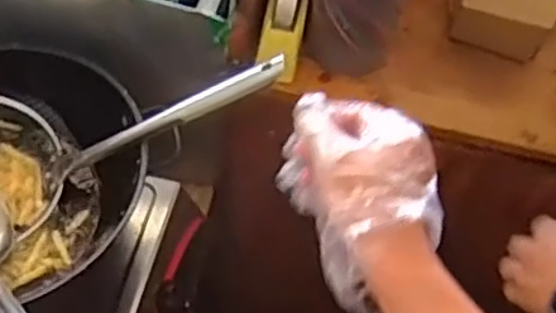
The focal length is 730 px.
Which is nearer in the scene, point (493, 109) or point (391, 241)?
point (391, 241)

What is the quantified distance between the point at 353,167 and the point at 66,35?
0.482 metres

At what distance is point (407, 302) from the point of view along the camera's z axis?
452 millimetres

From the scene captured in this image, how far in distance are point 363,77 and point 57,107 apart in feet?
1.354

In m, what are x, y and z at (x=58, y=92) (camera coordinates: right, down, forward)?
(-0.252, -0.074, 0.824)

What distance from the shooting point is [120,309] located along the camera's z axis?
779 mm

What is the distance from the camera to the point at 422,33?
3.556ft

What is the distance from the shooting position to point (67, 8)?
32.03 inches

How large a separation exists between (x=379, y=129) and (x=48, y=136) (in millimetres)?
453

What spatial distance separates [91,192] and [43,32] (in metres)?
0.199

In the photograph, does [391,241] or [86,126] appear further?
[86,126]

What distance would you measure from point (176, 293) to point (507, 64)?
0.568 metres

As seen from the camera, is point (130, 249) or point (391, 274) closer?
point (391, 274)

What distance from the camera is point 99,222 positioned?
77.6 cm

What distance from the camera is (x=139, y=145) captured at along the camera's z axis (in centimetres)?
73.9

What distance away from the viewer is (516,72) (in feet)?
3.456

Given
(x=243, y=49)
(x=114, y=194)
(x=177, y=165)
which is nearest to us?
(x=114, y=194)

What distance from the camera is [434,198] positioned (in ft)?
1.609

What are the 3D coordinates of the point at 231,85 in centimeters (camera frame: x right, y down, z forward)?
(-4.4, -6.6, 68.5)

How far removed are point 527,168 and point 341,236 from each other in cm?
60.7

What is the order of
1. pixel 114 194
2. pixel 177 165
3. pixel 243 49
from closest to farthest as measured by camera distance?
pixel 114 194
pixel 243 49
pixel 177 165

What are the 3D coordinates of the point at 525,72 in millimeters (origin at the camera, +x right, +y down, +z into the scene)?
(336, -114, 1058)

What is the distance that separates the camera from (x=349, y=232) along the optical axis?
45.3 centimetres
